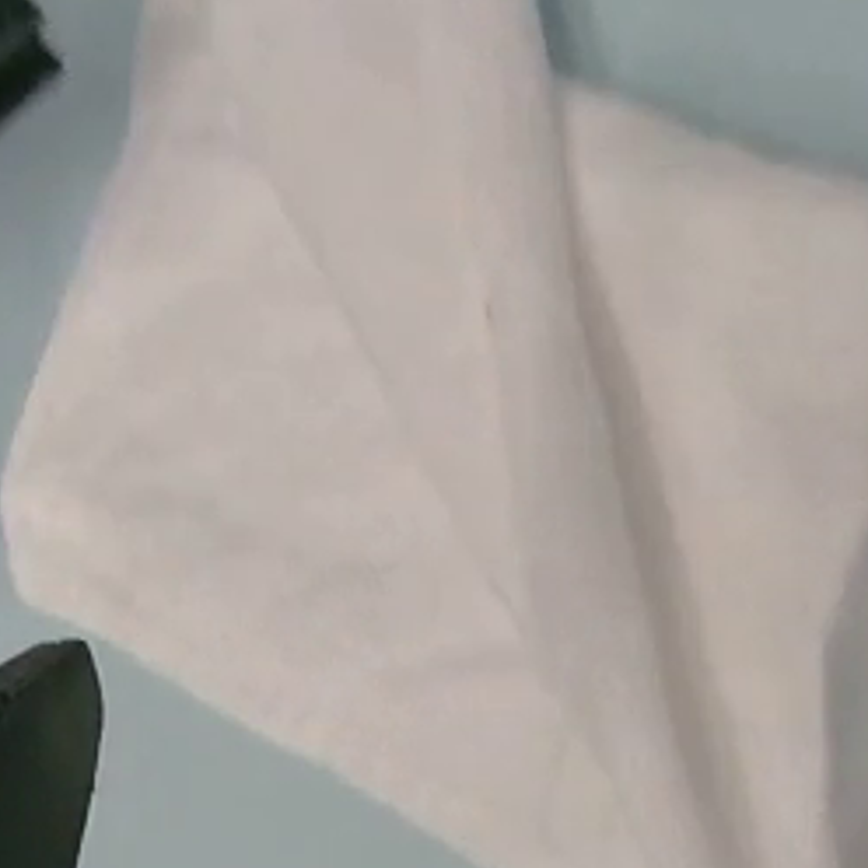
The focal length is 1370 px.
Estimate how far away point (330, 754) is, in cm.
38.8
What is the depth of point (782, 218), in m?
0.319
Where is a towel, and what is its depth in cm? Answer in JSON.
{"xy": [579, 474], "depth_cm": 33.8}
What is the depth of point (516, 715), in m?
0.349
